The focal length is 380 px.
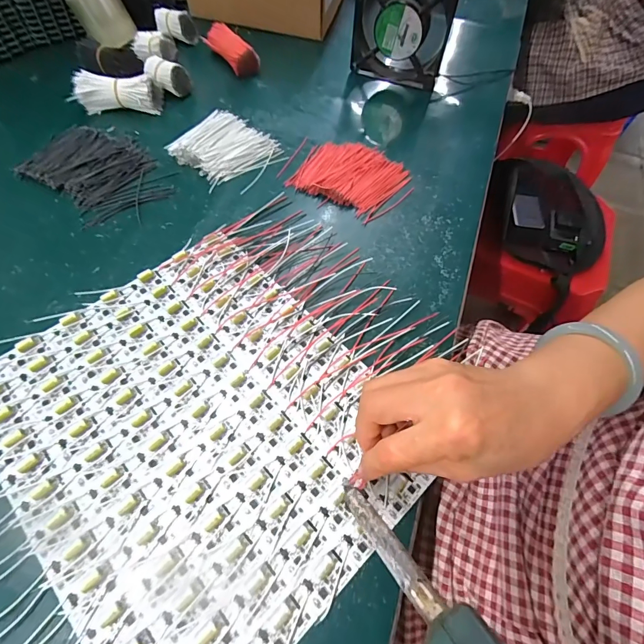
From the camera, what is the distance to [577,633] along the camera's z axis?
0.862 ft

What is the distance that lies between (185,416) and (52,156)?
0.332 metres

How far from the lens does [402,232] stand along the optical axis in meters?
0.390

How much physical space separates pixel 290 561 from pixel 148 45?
610 mm

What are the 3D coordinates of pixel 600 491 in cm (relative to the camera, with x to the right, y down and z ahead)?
(19.9, 12.2, 27.4)

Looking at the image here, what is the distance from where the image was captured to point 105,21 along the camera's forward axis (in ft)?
1.639

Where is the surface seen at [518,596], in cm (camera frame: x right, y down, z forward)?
(14.5, 20.3, 28.2)

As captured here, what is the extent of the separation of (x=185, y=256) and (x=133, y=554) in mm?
236

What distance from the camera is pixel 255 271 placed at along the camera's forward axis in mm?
355

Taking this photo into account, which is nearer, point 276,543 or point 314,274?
point 276,543

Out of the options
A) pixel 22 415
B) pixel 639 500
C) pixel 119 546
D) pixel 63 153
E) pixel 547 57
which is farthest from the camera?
pixel 547 57

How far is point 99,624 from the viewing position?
0.720ft

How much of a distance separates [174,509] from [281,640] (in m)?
0.100

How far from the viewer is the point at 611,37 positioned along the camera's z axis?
0.816m

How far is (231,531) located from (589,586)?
0.241m

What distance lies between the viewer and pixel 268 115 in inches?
18.83

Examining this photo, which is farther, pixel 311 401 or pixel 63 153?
pixel 63 153

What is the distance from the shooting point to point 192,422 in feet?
0.923

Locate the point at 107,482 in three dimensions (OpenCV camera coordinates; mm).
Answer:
(-142, 106, 253)

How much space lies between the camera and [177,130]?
45.9 cm

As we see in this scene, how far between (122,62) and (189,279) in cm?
33.0

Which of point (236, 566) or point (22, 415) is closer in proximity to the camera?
point (236, 566)

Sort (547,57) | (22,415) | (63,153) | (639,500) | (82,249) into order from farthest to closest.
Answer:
(547,57), (63,153), (82,249), (22,415), (639,500)
